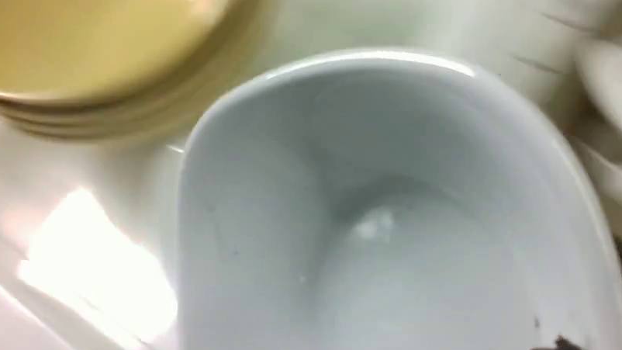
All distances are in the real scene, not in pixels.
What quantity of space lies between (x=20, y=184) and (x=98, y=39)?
12.0 centimetres

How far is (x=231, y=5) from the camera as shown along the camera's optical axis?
0.435m

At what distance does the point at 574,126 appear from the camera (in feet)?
1.262

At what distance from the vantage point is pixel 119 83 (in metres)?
0.411

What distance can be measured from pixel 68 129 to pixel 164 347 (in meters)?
0.142

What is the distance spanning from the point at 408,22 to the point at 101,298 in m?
0.275

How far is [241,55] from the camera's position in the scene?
451 millimetres

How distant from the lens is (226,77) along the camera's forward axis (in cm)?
44.7

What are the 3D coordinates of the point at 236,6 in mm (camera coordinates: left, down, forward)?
(45, -102, 438)

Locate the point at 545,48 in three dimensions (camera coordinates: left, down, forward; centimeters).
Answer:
(-14.6, -7.9, 44.2)

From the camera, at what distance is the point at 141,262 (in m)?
0.455

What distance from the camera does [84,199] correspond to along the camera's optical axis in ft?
1.626

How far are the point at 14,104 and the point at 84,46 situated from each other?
4.06 inches

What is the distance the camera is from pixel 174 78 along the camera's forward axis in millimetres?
426

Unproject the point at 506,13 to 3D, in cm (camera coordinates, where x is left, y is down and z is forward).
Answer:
(-12.8, -10.6, 46.8)

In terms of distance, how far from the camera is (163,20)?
490 mm

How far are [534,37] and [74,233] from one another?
33.0 cm

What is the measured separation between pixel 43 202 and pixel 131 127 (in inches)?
4.69
